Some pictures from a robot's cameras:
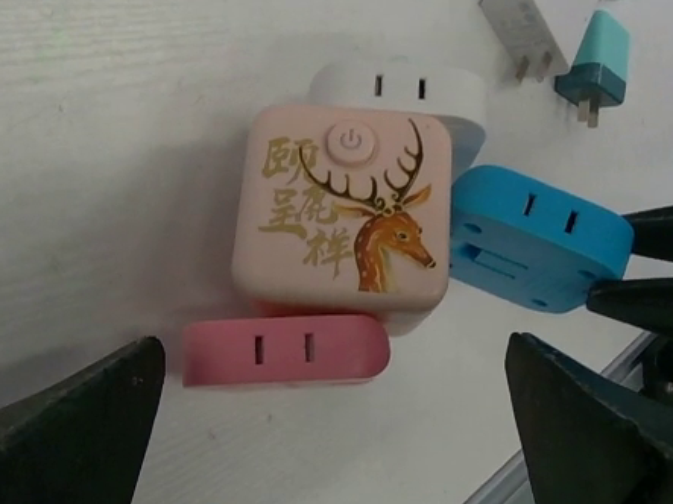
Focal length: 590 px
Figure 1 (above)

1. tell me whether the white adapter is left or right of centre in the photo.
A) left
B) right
B
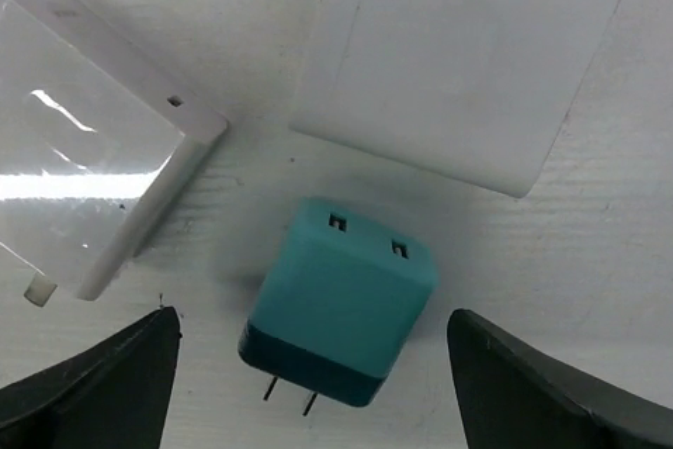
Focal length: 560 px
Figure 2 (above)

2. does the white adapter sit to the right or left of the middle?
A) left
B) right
A
